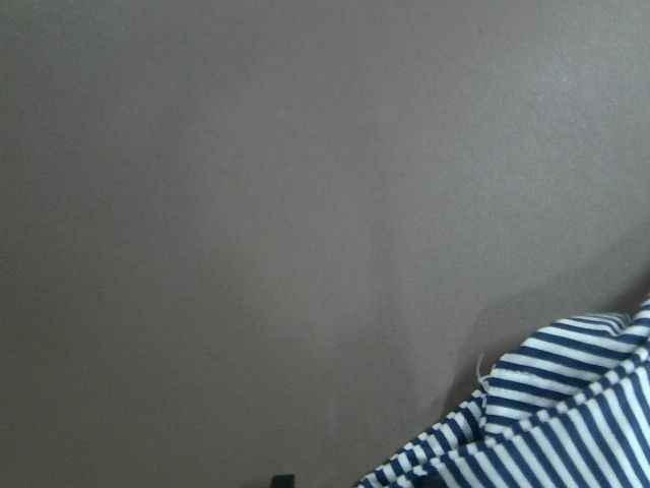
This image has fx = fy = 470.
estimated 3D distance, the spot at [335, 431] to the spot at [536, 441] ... 6.5 centimeters
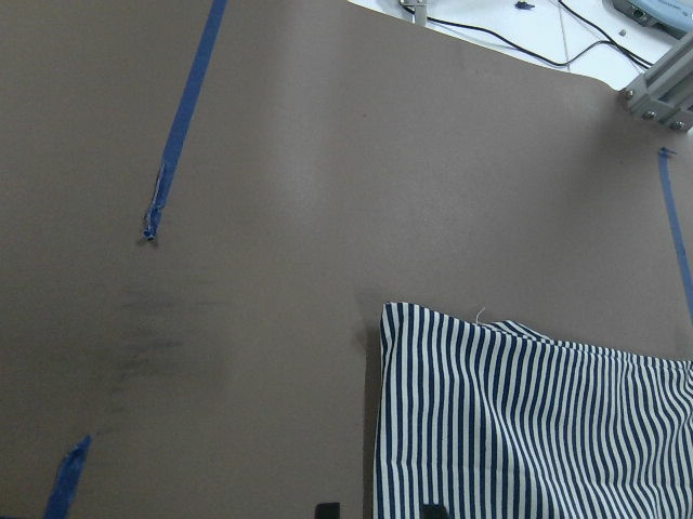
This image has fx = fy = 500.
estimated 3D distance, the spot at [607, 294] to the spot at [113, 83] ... 37.1 centimeters
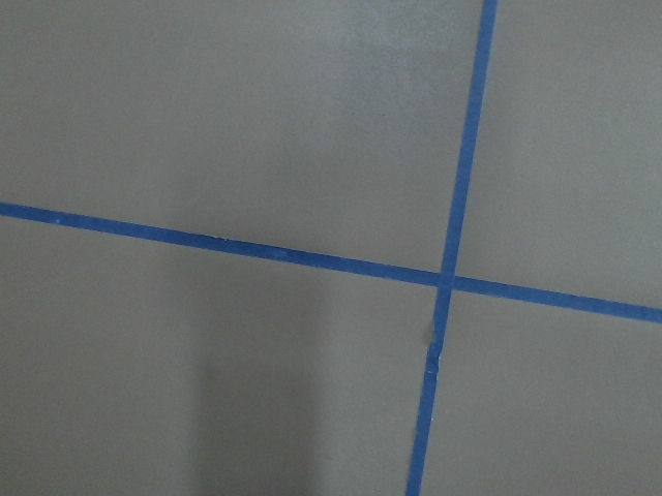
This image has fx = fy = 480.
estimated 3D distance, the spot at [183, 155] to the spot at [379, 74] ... 15.4 centimeters
